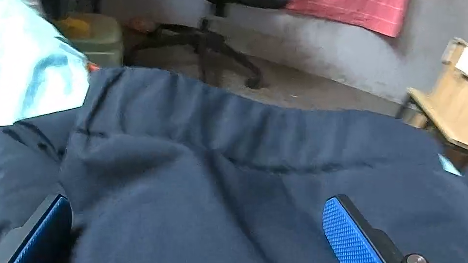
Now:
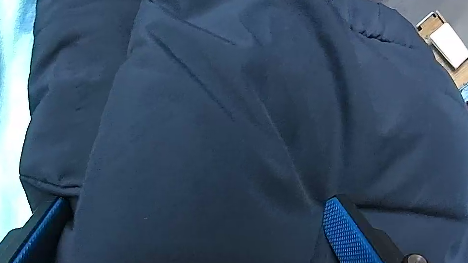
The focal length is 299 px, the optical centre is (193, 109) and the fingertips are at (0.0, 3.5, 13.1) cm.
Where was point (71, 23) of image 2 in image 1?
[5, 211]
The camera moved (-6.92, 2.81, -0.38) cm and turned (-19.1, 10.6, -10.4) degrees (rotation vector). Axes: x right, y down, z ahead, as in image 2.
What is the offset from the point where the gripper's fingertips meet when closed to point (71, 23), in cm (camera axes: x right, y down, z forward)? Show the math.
Same point in image 1: (5, 211)
Lens distortion: too large to triangulate
Depth ~ 13.6 cm
Right of the camera ~ -6.1 cm
Down from the camera ~ -4.3 cm
From the fingertips = (right, down, depth) - fingertips = (-6.1, -4.3, 13.6) - (0.0, 3.5, 13.1) = (-6.1, -7.8, 0.5) cm
Between the fingers? no
